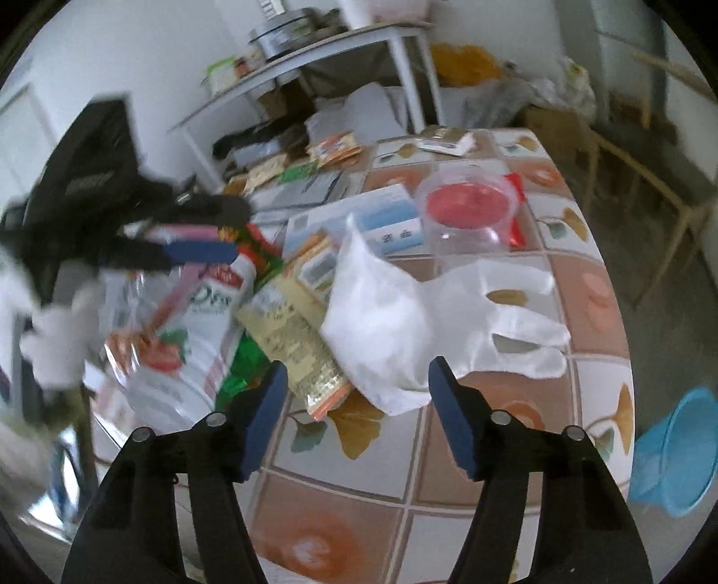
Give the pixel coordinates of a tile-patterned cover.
(359, 517)
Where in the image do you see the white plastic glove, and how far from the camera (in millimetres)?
(404, 315), 171 mm
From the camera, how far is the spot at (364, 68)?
1314 mm
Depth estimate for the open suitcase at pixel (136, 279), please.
Not in frame
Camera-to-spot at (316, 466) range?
153 mm
